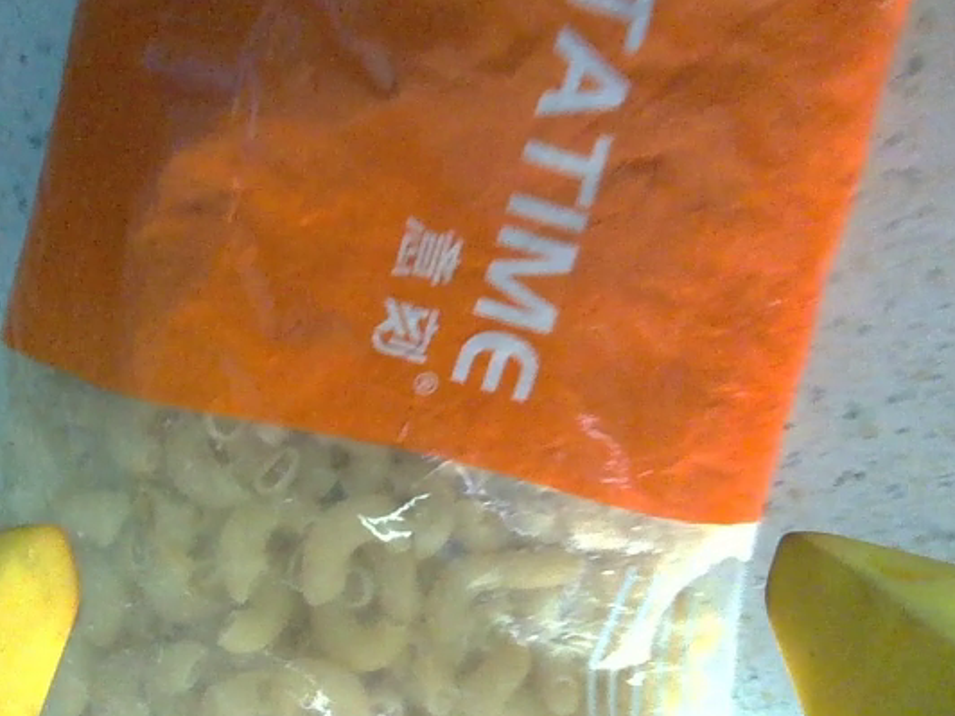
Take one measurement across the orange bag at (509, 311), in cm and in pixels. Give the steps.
True size ~ 16.5 cm
Endpoints: (9, 311), (812, 311)
Size in pixels = 812 - 9 = 803 px
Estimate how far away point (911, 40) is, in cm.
17.6
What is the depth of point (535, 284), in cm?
13.2
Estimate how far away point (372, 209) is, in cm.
12.8
